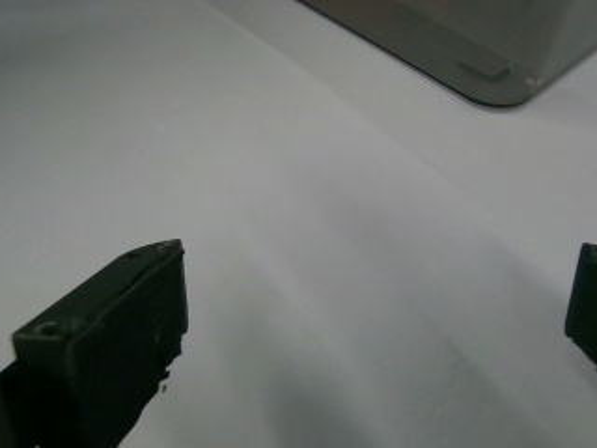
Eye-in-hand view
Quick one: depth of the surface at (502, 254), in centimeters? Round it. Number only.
14
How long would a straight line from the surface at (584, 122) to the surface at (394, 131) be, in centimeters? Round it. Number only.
8
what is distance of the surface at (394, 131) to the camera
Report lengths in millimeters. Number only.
175
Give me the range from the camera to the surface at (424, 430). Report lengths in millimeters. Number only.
109
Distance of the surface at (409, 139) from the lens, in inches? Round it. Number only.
7
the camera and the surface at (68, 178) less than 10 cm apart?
no
